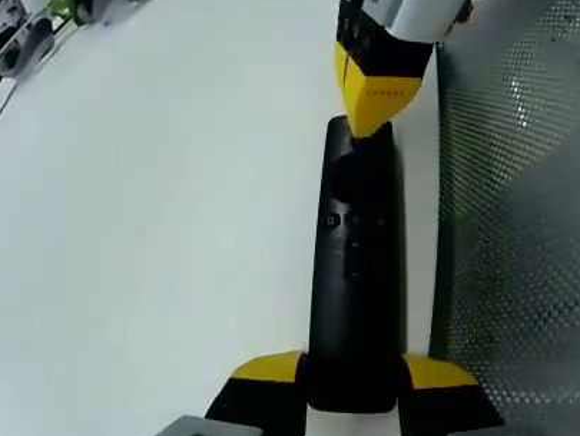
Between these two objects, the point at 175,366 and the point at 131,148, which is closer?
the point at 175,366

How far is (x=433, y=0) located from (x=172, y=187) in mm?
166

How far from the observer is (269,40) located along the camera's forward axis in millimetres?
228

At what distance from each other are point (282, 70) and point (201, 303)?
166mm

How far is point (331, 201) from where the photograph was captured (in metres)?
0.138

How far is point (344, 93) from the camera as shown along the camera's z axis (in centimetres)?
12.3

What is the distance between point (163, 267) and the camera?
0.512 feet

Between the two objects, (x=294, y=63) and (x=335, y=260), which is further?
(x=294, y=63)

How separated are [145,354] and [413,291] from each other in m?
0.141

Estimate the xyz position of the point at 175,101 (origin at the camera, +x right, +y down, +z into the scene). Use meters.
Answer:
(-0.094, -0.088, 0.214)

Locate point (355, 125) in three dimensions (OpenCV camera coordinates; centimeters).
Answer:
(2.8, -4.0, 12.5)

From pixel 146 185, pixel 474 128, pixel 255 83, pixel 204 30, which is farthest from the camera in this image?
pixel 204 30

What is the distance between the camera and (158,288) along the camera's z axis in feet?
0.497

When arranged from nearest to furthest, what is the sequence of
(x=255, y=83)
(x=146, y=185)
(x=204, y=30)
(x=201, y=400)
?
(x=201, y=400) < (x=146, y=185) < (x=255, y=83) < (x=204, y=30)

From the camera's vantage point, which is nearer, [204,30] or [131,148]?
[131,148]

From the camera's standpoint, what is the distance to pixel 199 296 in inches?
5.73

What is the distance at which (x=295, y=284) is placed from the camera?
139 mm

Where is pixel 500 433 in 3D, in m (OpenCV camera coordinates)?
(0.044, 0.051, 0.043)

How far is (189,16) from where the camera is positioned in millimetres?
287

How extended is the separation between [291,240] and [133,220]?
0.104m

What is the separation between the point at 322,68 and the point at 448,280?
166 millimetres

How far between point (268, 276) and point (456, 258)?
9.3cm

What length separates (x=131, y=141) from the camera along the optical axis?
0.205 meters
